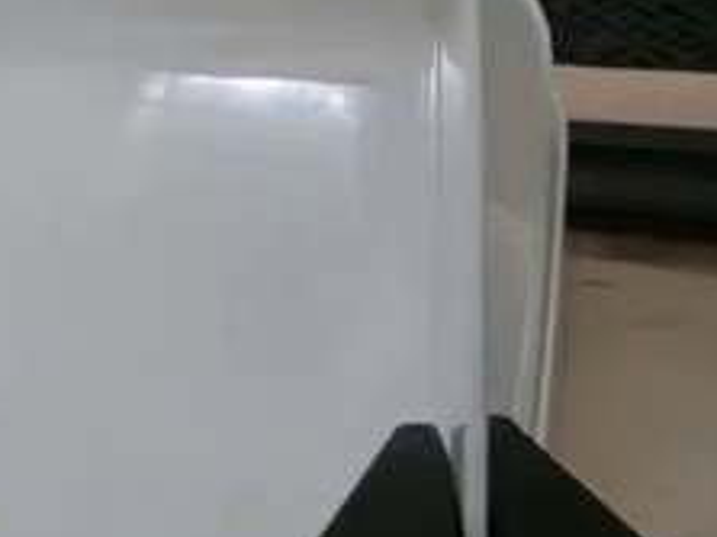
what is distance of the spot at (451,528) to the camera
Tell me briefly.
Looking through the camera, the spot at (451,528) is about 81 mm away.
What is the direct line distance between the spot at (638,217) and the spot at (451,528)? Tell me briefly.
The spot at (638,217) and the spot at (451,528) are 184 mm apart.
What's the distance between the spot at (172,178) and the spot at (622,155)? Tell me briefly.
Measured in 3D, the distance from the spot at (172,178) to the spot at (622,155) is 120 mm.
